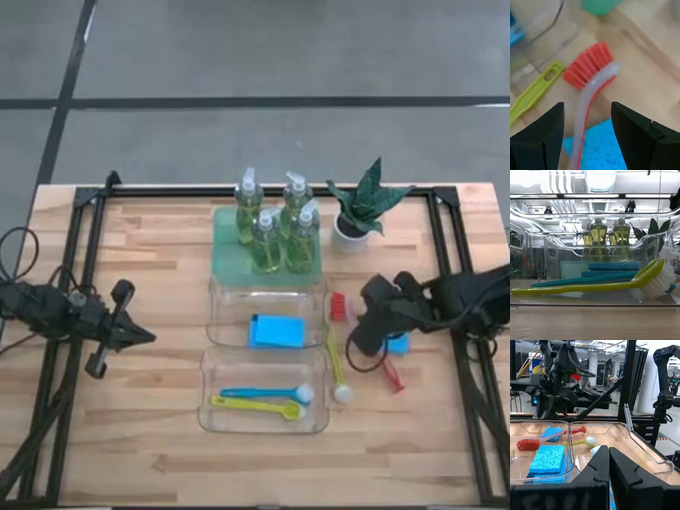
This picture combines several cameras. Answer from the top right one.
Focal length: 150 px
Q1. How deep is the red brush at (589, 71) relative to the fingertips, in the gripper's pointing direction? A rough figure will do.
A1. Around 9 centimetres to go.

